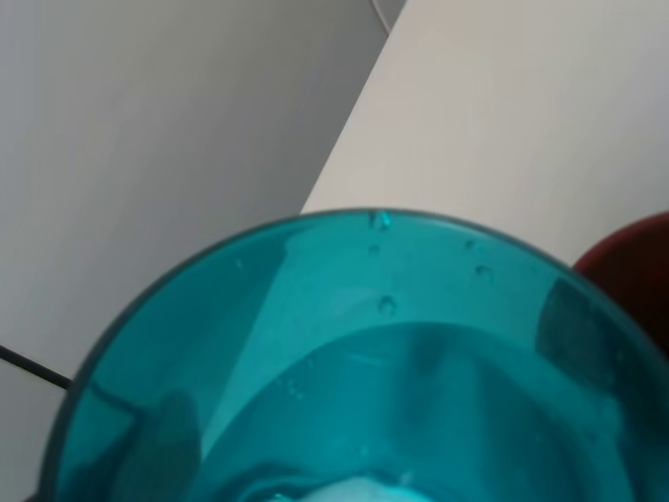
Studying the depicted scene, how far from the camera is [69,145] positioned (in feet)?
1.08

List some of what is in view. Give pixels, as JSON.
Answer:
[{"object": "teal cup", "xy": [355, 357]}]

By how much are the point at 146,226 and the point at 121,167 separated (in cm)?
3.7

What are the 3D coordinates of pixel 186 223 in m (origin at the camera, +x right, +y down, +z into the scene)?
(-0.089, -0.015, 0.388)

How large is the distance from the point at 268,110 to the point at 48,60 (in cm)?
14.4

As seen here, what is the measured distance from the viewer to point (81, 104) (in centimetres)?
32.6

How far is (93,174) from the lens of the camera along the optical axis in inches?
13.41

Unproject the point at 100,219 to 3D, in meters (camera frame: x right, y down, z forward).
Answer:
(-0.126, -0.015, 0.348)

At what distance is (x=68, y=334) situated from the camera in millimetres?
348

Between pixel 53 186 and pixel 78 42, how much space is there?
0.07 meters

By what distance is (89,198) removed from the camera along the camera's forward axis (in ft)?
1.12

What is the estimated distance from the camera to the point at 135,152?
0.36m

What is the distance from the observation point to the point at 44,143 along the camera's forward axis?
318 mm

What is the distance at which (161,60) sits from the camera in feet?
1.16

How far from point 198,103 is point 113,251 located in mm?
100
